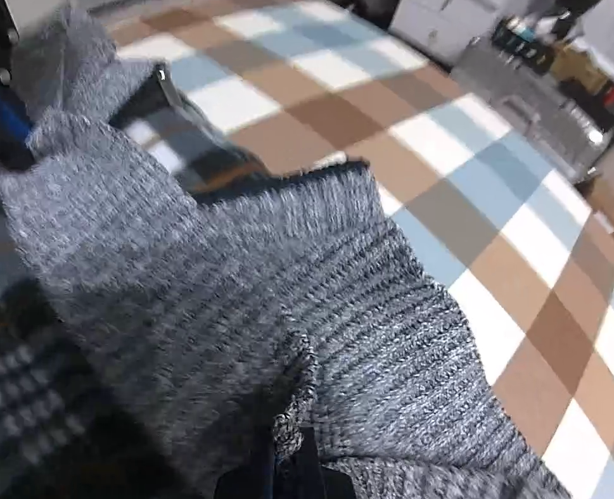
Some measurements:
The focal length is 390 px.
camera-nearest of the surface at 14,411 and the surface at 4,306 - The surface at 14,411
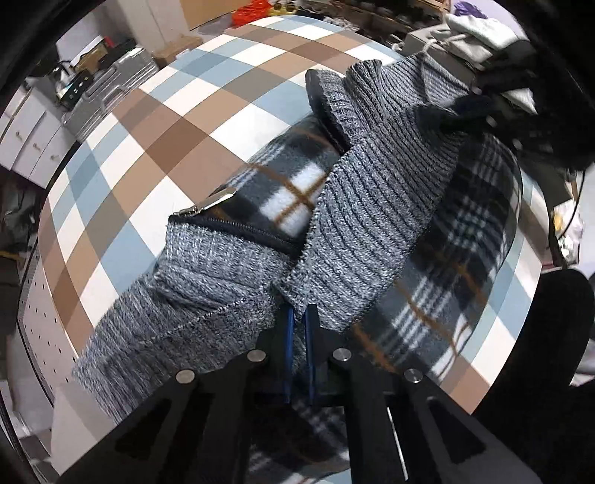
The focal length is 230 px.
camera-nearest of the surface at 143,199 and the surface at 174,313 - The surface at 174,313
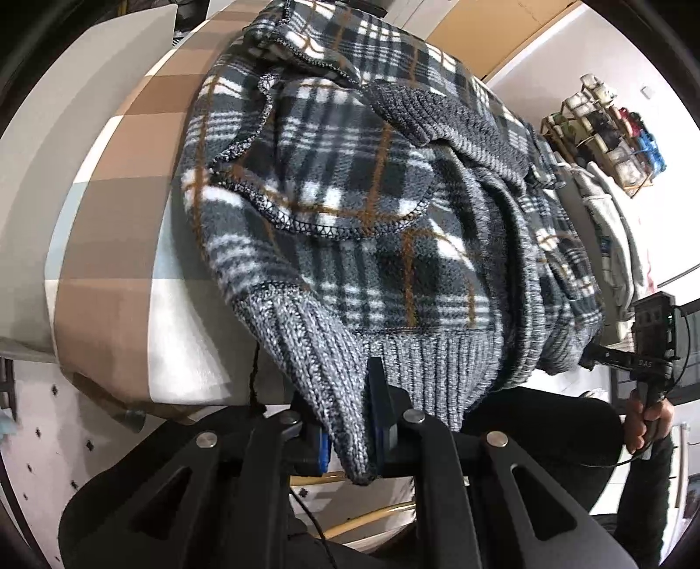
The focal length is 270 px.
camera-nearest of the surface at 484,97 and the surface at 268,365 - The surface at 268,365
